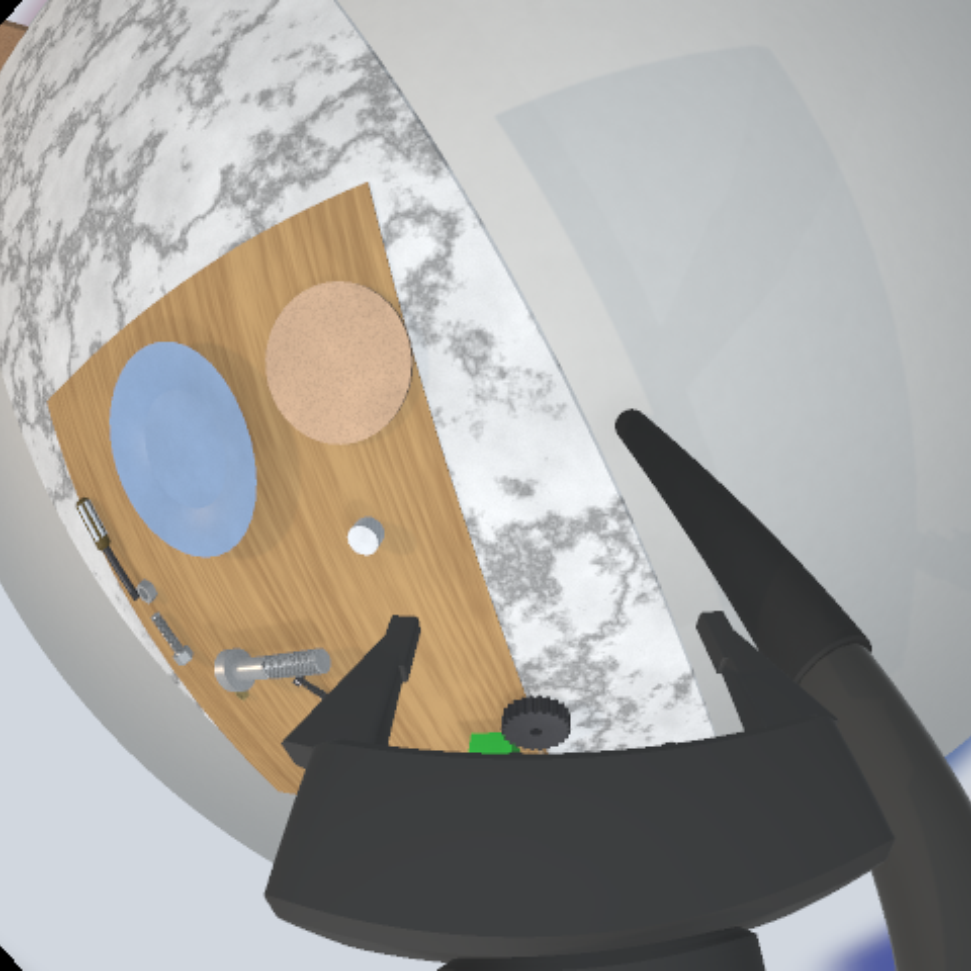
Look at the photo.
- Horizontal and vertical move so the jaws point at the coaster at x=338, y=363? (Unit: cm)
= 11.4 to the left, 8.2 up
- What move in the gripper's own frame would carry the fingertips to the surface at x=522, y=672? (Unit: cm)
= 1.2 to the left, 13.7 down, 9.8 forward
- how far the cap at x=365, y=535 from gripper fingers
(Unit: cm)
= 14.2
